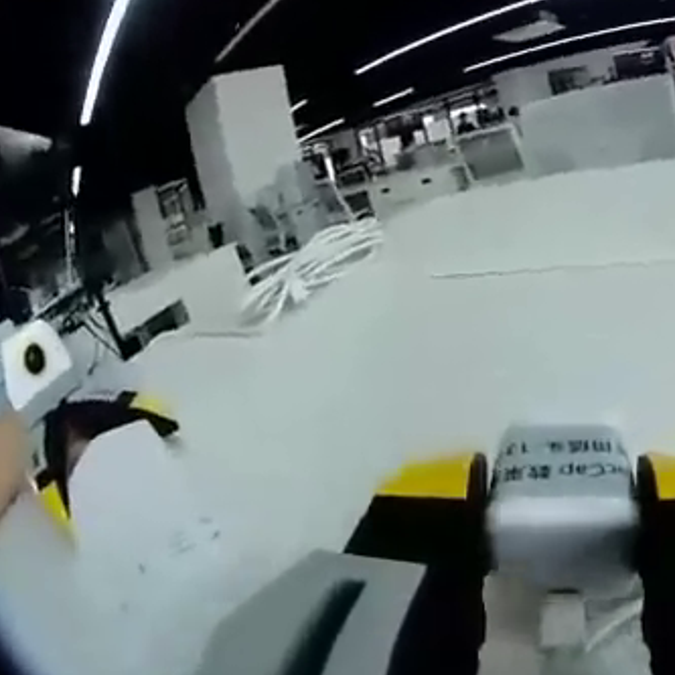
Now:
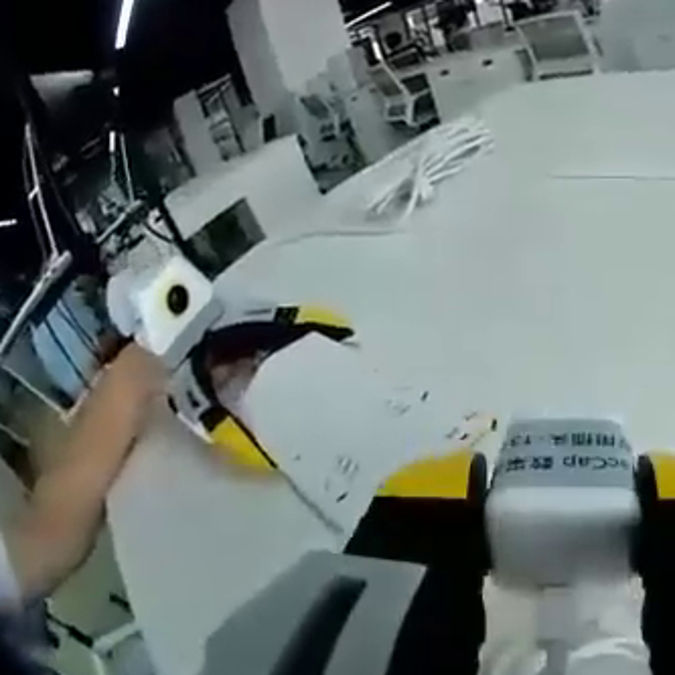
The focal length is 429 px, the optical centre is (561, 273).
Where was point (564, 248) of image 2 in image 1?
[408, 350]
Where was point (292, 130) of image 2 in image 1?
[236, 239]
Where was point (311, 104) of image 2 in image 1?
[259, 215]
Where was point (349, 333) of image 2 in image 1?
[175, 427]
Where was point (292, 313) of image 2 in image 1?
[131, 397]
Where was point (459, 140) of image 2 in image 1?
[345, 243]
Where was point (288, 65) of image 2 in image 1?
[241, 173]
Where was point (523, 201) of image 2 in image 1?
[390, 303]
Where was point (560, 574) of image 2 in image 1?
moved
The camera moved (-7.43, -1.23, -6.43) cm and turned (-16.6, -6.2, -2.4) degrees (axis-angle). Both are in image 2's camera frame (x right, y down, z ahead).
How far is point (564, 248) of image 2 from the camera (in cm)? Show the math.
Match in image 1: (408, 350)
Lens distortion: too large to triangulate
Depth ≈ 34.3 cm
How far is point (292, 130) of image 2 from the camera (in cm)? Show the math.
Match in image 1: (236, 239)
Lens distortion: too large to triangulate
Depth ≈ 367.2 cm
